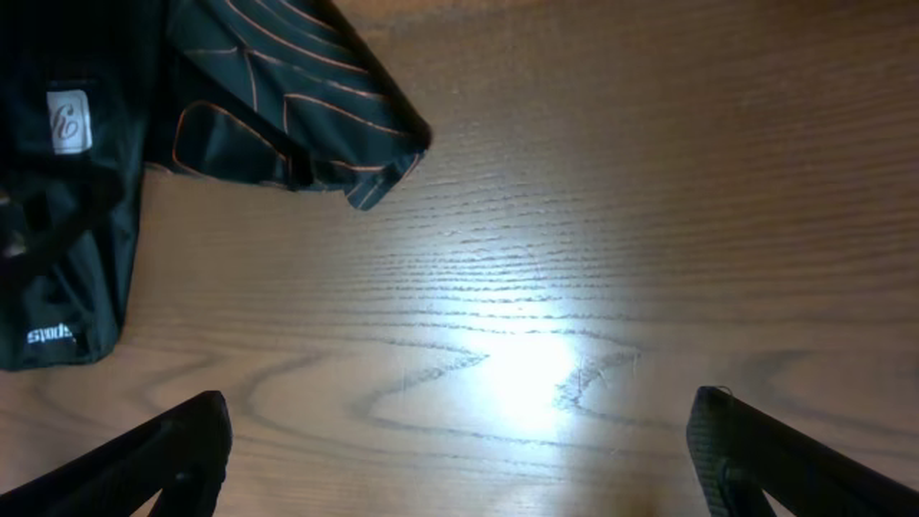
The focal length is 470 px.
the black fabric at (240, 91) horizontal side vs hand = left
vertical aim offset for the black fabric at (240, 91), gripper frame = up: 4.8 cm
the black fabric at (240, 91) forward separation from the jaw tips along the gripper's pointing direction = 19.5 cm
